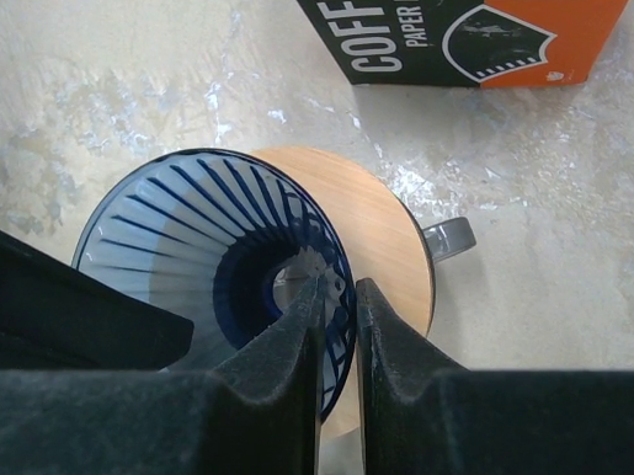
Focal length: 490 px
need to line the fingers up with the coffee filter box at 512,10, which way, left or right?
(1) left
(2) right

2

